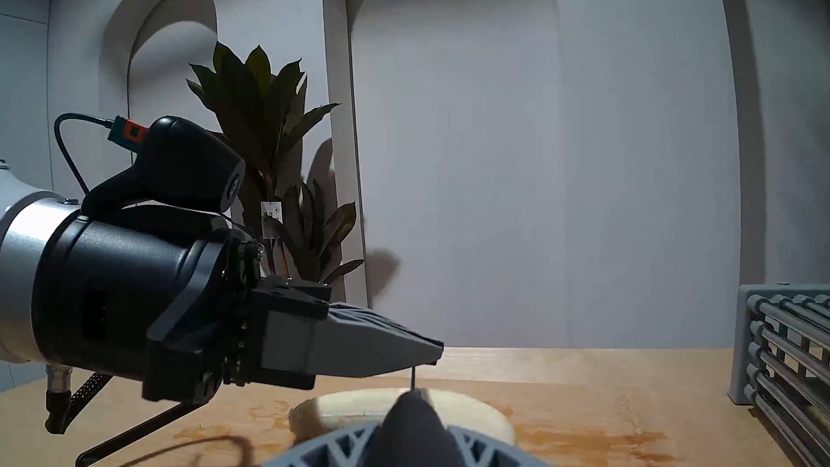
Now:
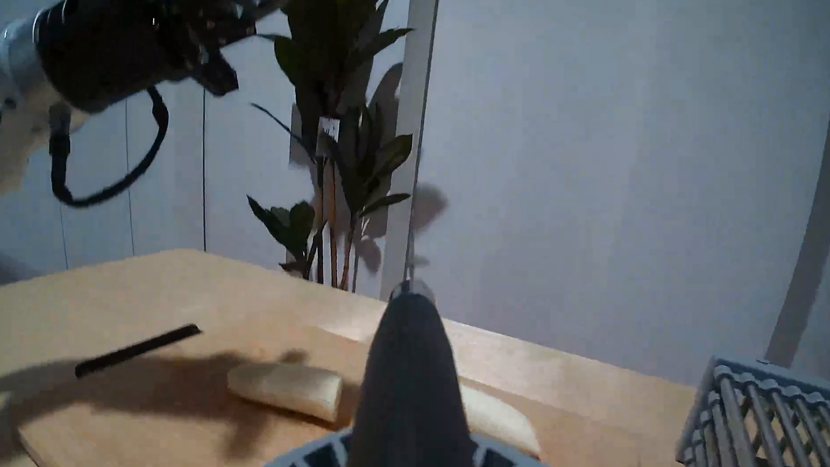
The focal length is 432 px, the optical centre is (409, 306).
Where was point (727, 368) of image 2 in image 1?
[759, 296]
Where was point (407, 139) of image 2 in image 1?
[350, 207]
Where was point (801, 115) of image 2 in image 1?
[710, 102]
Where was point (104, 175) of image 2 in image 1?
hidden
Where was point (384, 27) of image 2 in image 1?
[308, 107]
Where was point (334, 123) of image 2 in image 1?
[276, 205]
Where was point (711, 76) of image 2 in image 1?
[619, 90]
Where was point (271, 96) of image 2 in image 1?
hidden
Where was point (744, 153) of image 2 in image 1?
[666, 150]
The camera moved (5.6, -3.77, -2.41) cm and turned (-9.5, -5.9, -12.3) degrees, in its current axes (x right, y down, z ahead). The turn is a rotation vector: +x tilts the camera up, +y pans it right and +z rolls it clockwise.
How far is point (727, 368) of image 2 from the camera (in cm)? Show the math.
In image 1: (759, 296)
Lens distortion: too large to triangulate
Depth ≈ 27.1 cm
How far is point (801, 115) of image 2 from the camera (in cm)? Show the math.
In image 1: (710, 102)
Lens distortion: too large to triangulate
Depth ≈ 95.0 cm
